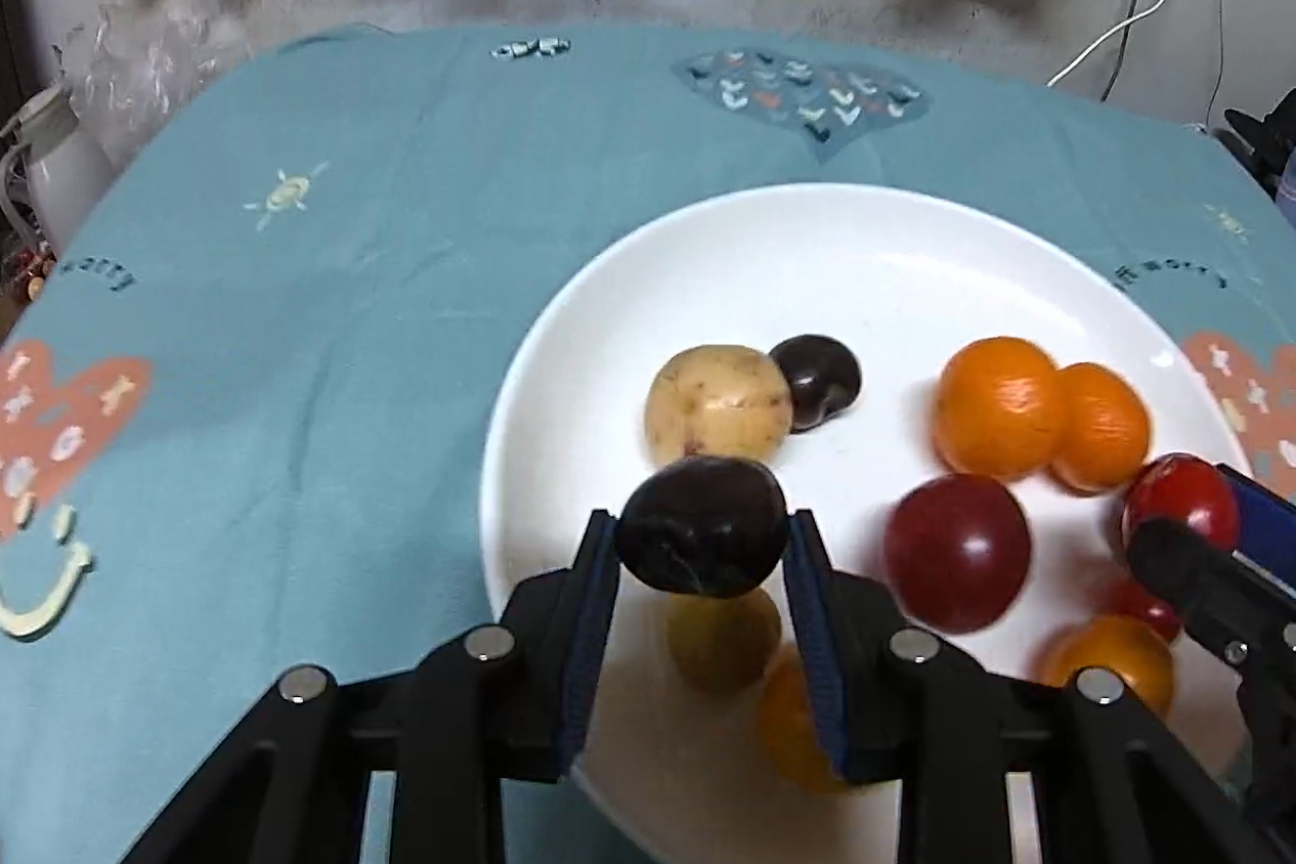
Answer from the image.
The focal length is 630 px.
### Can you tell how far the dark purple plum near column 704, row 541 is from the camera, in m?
0.108 metres

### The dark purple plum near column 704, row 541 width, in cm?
3.1 centimetres

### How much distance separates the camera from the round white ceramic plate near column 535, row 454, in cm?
16.2 centimetres

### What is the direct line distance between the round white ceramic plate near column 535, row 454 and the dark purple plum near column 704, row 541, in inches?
2.8 inches

